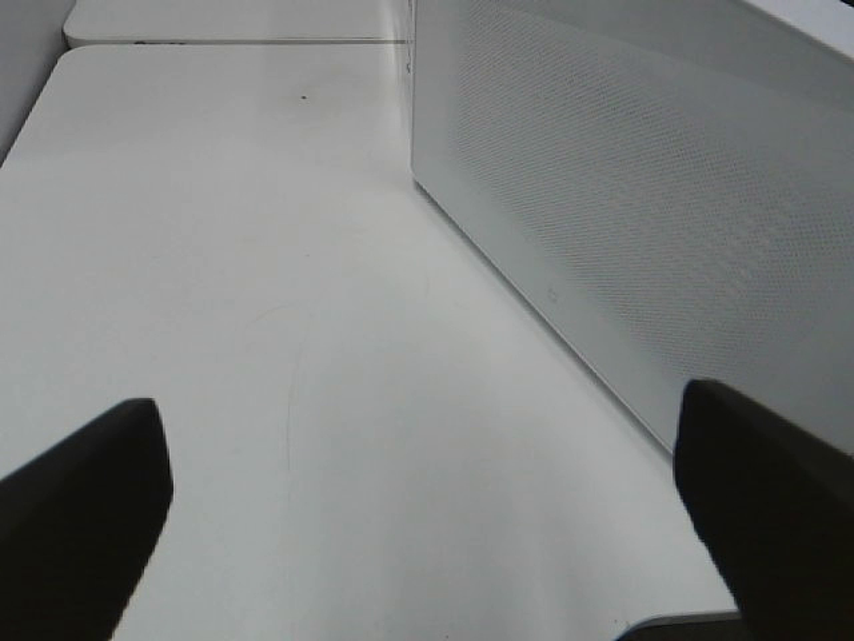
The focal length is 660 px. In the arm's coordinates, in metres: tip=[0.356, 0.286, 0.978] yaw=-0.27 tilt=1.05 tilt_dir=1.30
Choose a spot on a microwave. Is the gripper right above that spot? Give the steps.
Microwave: pixel (639, 227)
Going straight down, the gripper lands: below the picture
Error right in the picture: about 0.113 m
Error up in the picture: about 0.186 m
Picture right, in the arm's axes = (cos(yaw), sin(yaw)) = (cos(-0.27), sin(-0.27)) = (0.964, -0.267)
Picture up, in the arm's axes = (-sin(yaw), cos(yaw)) = (0.267, 0.964)
Move = error right * picture right + error up * picture up = 0.113 * (0.964, -0.267) + 0.186 * (0.267, 0.964) = (0.159, 0.149) m
New position = tip + move = (0.356, 0.286) + (0.159, 0.149) = (0.515, 0.435) m
Length of the move = sqrt(0.159^2 + 0.149^2) = 0.218 m
Lined up (within 0.02 m)? 0.218 >= 0.02, so no
